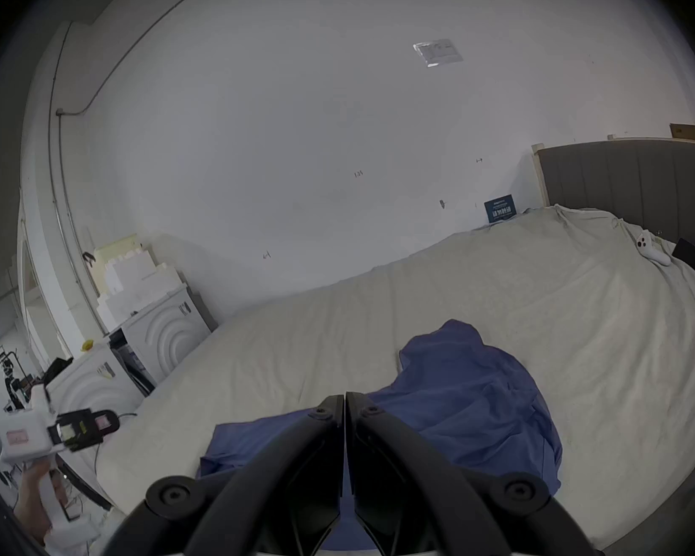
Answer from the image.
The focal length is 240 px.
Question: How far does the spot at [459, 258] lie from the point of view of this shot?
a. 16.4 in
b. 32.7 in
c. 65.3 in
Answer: b.

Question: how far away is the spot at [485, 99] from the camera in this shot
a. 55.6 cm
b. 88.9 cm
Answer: b.

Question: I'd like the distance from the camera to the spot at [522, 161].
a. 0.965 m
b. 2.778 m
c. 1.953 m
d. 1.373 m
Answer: a.

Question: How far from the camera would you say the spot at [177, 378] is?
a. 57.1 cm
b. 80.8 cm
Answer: b.

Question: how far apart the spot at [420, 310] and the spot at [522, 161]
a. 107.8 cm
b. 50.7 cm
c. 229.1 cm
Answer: a.

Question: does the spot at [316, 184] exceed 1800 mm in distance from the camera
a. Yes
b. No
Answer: b.

